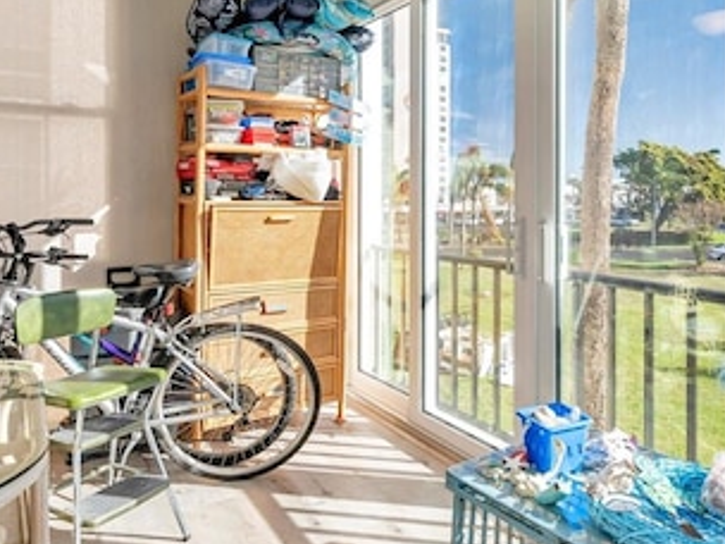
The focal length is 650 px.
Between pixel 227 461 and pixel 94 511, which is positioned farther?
pixel 227 461

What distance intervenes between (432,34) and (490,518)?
2.32 meters

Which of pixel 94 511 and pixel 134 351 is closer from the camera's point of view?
pixel 94 511

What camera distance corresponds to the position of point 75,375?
256 centimetres

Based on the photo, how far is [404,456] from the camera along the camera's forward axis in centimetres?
323

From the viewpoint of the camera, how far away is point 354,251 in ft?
12.4

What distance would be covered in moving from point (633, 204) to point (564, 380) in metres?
0.76

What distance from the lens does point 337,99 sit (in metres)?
3.45

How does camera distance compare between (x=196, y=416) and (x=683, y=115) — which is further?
(x=196, y=416)

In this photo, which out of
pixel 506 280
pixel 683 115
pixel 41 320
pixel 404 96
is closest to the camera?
pixel 683 115

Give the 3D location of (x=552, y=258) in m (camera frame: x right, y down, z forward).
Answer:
(0.76, -0.06, 2.51)

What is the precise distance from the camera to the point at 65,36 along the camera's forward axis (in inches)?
134

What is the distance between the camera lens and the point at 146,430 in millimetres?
2869

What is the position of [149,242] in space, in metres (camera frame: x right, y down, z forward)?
(-1.14, -0.19, 3.72)

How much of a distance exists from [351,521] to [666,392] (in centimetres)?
129

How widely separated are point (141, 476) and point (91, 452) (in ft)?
2.12

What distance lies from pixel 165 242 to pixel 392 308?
1.33 m

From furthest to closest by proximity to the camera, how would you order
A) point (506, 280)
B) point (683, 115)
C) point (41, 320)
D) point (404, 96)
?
point (404, 96) > point (506, 280) > point (41, 320) > point (683, 115)

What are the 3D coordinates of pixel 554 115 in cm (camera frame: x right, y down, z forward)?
(77, -62, 243)

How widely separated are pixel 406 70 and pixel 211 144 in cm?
109

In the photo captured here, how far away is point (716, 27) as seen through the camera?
1.81 meters

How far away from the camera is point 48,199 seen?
347 cm

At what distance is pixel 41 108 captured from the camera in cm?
340
